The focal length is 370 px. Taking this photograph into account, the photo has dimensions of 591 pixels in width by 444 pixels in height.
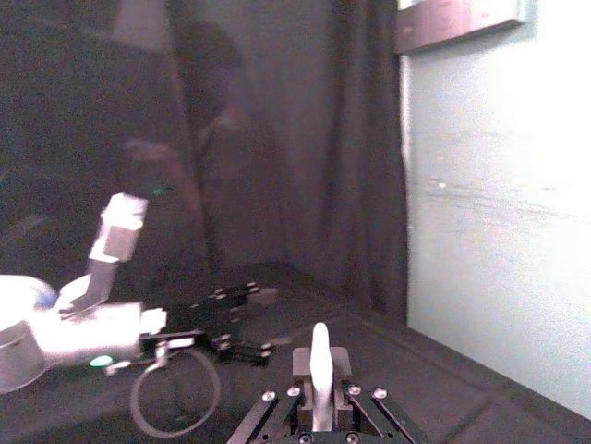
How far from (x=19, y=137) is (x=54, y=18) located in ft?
0.721

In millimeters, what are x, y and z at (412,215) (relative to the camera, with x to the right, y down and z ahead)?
(293, -19, 906)

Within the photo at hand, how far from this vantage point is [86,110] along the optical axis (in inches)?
26.88

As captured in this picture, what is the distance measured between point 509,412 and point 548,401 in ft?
0.159

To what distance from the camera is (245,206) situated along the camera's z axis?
85.2 cm

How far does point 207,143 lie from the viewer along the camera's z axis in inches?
30.79

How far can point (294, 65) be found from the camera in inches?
31.35

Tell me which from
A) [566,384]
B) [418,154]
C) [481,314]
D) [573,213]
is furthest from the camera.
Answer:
[418,154]

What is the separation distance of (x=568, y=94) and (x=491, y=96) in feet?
0.419

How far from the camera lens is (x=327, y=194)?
886mm

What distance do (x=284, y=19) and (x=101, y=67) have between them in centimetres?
38.0

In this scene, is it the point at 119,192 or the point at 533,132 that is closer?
the point at 533,132

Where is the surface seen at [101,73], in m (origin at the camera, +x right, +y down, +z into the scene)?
(-0.364, -0.280, 0.676)

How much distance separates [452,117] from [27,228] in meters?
0.885

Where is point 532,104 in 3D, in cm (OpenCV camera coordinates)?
(41.9, -20.9, 63.5)

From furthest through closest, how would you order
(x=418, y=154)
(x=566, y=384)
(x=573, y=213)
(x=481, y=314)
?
(x=418, y=154)
(x=481, y=314)
(x=566, y=384)
(x=573, y=213)

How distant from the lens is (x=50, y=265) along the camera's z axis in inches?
28.67

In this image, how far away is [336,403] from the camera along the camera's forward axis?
13.5 cm

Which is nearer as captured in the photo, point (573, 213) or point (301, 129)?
point (573, 213)

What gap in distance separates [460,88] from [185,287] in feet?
2.344

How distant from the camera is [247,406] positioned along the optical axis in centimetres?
42.7

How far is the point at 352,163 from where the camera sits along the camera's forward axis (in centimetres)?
86.9
